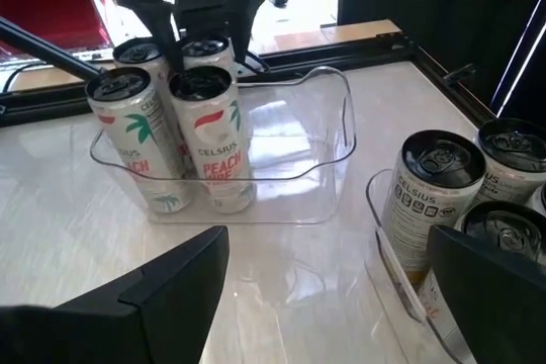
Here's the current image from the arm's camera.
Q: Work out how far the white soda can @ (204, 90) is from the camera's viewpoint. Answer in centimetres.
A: around 27.9 cm
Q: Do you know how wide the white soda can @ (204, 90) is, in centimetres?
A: around 5.2 cm
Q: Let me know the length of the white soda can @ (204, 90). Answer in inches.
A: around 6.4 in
